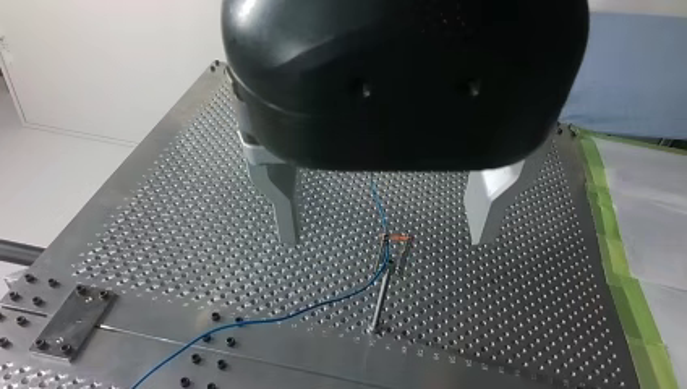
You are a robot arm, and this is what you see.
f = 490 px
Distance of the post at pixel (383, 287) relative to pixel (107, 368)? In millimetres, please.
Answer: 325 millimetres.
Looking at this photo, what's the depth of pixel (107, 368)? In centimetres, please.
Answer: 54.7 centimetres.
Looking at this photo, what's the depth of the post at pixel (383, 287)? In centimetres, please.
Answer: 60.7 centimetres.
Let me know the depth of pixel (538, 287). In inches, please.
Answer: 28.0 inches.
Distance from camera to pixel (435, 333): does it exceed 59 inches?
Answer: Nope.
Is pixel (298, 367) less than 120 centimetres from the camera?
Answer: Yep.
